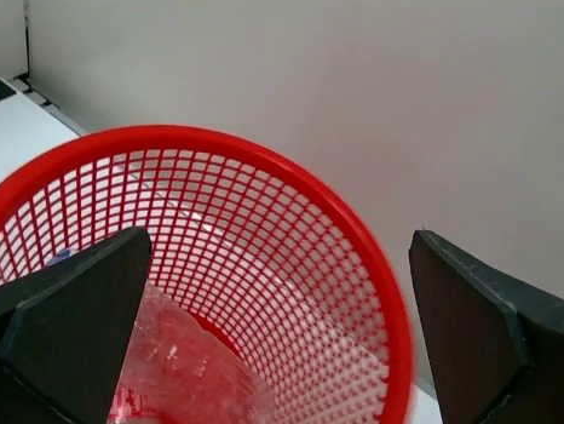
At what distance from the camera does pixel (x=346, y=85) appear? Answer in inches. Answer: Approximately 18.3 in.
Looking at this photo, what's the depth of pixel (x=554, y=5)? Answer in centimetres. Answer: It's about 34.6 cm away.
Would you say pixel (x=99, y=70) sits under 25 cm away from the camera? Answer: nope
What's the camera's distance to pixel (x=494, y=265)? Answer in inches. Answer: Looks like 19.5 in.
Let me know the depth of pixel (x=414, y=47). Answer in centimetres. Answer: 41.4 cm from the camera.
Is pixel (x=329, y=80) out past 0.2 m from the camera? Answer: yep
